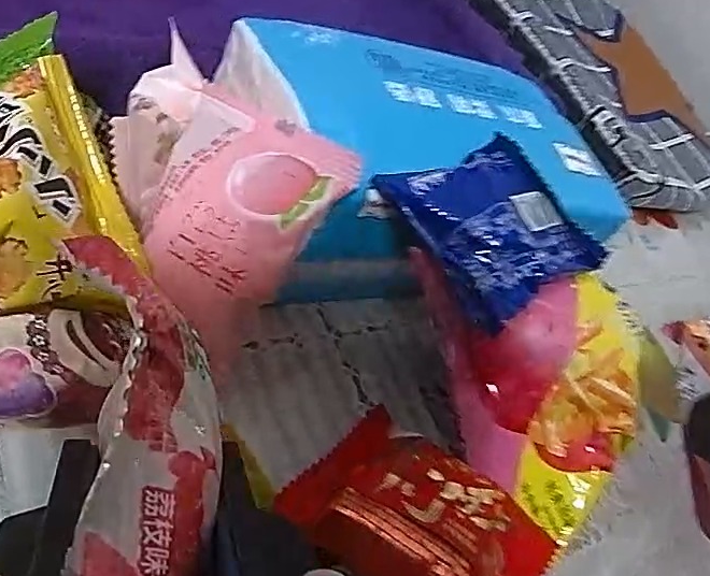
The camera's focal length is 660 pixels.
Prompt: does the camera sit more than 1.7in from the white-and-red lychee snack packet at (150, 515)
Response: Yes.

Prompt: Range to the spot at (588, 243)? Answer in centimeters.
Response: 20.3cm.

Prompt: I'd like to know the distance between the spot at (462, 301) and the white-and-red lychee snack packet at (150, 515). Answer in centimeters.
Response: 11.0cm.

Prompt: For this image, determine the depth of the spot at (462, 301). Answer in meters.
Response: 0.175m.

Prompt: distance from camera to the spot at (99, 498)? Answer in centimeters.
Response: 8.1cm.

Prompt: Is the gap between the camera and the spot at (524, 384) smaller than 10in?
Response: Yes.

